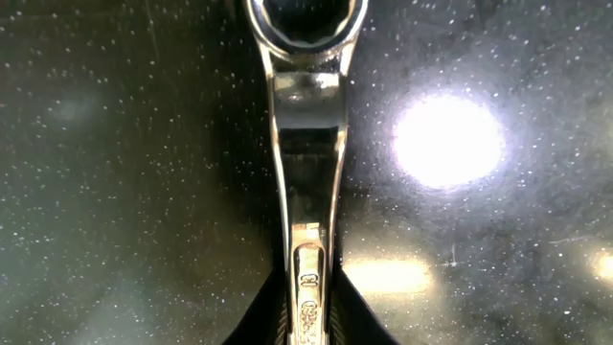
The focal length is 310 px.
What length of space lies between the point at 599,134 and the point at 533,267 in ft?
0.14

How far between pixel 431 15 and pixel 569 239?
0.266 ft

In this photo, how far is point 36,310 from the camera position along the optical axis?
0.10 m

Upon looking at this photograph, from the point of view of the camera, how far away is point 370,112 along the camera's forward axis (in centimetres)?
7.7

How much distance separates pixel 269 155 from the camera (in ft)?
0.27

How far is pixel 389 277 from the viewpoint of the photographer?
0.327 feet

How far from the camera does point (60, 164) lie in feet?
0.27

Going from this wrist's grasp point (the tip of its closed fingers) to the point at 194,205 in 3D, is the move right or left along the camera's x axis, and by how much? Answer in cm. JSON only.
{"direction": "left", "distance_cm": 3.0}

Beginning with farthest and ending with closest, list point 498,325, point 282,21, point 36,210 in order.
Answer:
point 498,325
point 36,210
point 282,21

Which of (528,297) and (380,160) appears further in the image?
(528,297)

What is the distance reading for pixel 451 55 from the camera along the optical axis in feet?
0.23

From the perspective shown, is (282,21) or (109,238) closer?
(282,21)

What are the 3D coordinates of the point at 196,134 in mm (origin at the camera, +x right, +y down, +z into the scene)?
(-26, -10, 79)

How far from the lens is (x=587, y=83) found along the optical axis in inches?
2.94

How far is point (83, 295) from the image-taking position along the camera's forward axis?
102mm

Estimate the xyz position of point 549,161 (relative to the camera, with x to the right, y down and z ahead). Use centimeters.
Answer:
(6.8, -0.3, 8.4)

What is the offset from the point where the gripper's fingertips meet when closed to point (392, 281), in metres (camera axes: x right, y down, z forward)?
(0.030, -0.001, 0.004)

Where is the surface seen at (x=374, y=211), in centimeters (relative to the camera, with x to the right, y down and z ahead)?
(2.1, 1.1, 8.9)

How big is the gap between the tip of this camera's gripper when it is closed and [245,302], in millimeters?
22

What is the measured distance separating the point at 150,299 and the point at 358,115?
0.295 ft

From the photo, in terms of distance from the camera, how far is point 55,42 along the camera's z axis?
69mm

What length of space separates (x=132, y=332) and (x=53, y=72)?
0.09 metres

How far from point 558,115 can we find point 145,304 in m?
0.14

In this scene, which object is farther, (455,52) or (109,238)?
(109,238)

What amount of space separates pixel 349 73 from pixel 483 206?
0.182ft

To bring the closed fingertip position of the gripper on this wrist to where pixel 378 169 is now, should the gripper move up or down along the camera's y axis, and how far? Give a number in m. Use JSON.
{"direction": "up", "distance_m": 0.037}

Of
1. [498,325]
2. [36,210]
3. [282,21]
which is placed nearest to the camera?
[282,21]
